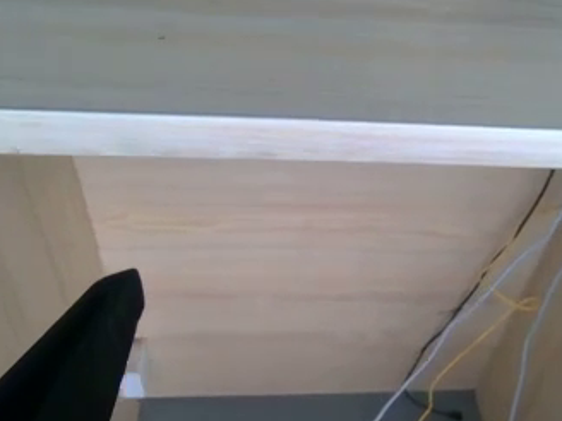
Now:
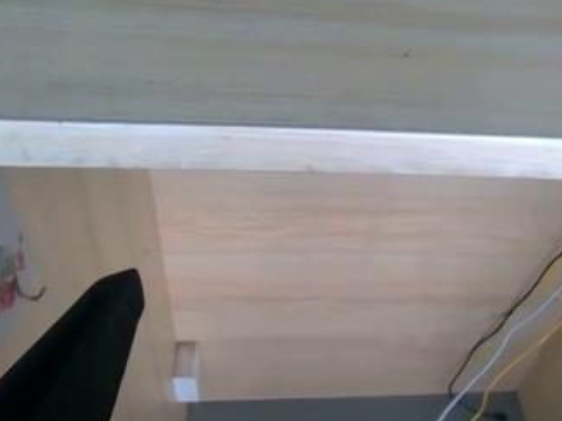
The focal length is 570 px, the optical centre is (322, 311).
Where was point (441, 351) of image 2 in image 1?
[391, 348]
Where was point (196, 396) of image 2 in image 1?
[141, 392]
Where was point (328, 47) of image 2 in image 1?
[66, 31]
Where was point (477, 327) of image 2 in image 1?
[425, 324]
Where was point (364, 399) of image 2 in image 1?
[317, 396]
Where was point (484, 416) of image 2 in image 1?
[435, 413]
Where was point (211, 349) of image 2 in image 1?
[157, 346]
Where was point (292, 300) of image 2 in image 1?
[233, 296]
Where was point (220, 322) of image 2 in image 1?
[163, 318]
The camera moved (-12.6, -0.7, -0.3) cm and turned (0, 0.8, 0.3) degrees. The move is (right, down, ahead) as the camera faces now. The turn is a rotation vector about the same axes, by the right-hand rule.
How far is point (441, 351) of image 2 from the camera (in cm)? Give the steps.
Match in image 1: (391, 348)
Lens distortion: small
Without the rotation = (391, 348) rotated by (0, -0.8, -0.3) degrees = (383, 348)
Parallax in x = 383 - 441 = -58 px
Pixels from centre = 383 - 322 = 61 px
Depth = (focal length * move right - pixels from centre * move ahead) / parallax = (570 * (-12.6) - 61 * (-0.3)) / (-58) = (-7182 - (-18.3)) / (-58) = -7163.7 / (-58) = 123.5 cm
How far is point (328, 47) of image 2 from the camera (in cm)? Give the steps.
Match in image 1: (66, 31)
Lens distortion: small
Without the rotation = (66, 31) rotated by (0, -0.8, -0.3) degrees = (55, 31)
Parallax in x = 55 - 328 = -273 px
Pixels from centre = 55 - 322 = -267 px
Depth = (focal length * move right - pixels from centre * move ahead) / parallax = (570 * (-12.6) - (-267) * (-0.3)) / (-273) = (-7182 - 80.1) / (-273) = -7262.1 / (-273) = 26.6 cm
